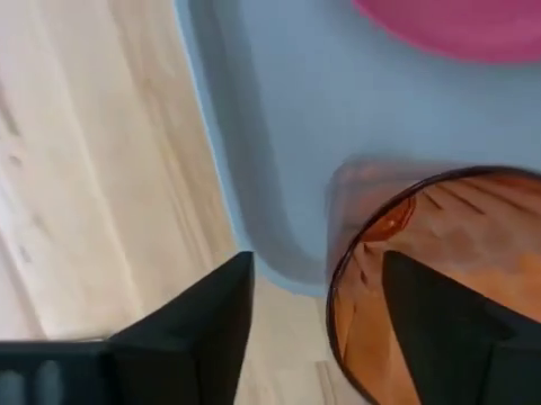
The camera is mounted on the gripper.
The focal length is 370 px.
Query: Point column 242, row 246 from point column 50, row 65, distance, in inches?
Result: approx 7.0 in
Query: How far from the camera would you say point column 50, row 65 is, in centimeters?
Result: Approximately 25.0 cm.
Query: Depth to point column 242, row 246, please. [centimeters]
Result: Maybe 25.4 cm.
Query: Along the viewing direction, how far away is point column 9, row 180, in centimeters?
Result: Depth: 27.2 cm.
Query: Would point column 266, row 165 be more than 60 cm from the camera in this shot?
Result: no
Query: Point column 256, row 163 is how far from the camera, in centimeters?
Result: The camera is 25.4 cm from point column 256, row 163.
